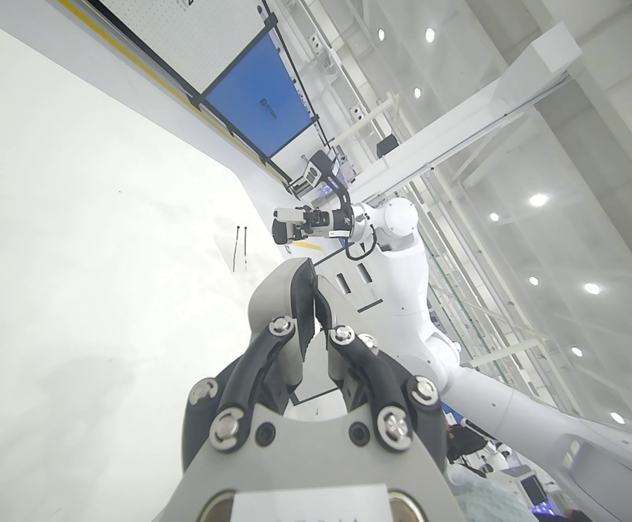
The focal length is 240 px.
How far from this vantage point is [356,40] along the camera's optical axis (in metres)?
4.077

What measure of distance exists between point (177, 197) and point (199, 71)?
86.18 inches

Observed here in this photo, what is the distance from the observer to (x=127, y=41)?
5.057ft

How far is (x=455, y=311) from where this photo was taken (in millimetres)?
4503

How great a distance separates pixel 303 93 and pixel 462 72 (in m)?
2.152

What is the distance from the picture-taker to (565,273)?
9.417 ft

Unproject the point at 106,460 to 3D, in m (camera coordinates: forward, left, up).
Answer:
(0.174, 0.167, -0.150)

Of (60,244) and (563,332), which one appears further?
(563,332)

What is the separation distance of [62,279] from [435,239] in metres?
5.159

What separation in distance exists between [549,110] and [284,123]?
110.67 inches

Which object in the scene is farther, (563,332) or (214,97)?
(563,332)

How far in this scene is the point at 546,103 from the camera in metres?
2.170

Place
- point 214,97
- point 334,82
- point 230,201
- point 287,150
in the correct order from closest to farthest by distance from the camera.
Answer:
point 230,201 → point 214,97 → point 287,150 → point 334,82

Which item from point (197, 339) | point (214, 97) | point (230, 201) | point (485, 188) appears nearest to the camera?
point (197, 339)

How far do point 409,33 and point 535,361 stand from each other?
18.557ft

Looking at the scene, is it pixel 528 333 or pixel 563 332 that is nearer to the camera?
pixel 563 332

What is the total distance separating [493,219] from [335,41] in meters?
4.386

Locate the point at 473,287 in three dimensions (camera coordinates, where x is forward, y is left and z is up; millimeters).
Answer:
(4356, -3179, -232)

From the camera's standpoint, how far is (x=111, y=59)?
1329mm

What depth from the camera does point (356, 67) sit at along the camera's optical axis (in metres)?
4.196

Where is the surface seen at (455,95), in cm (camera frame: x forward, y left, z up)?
(304.9, -201.8, 251.0)

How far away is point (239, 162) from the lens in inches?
92.98

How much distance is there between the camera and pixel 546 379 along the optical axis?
145.24 inches
